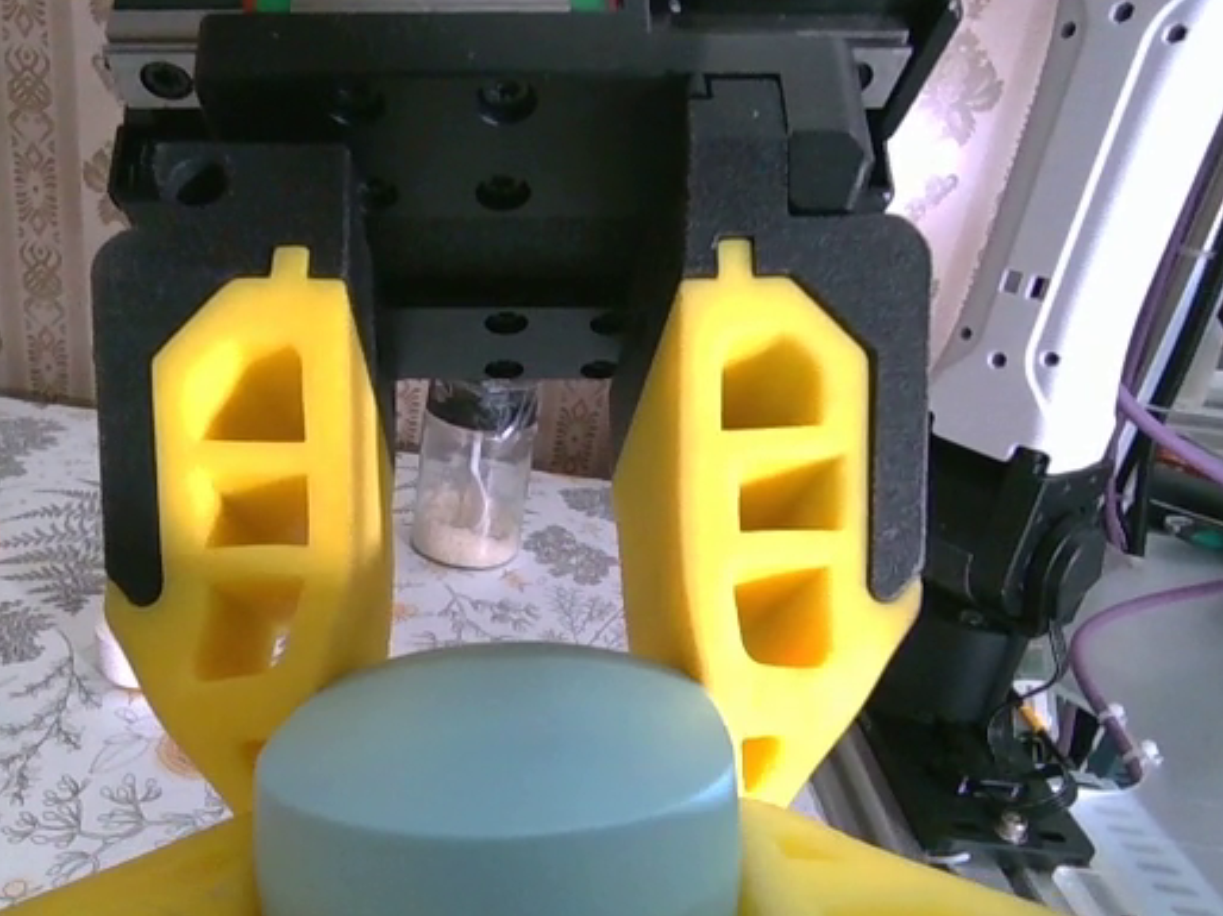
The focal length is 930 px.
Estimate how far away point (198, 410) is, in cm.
9.4
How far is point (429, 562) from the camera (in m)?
0.535
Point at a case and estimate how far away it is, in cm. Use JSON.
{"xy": [498, 862], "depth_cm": 6.1}
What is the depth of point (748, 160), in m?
0.094
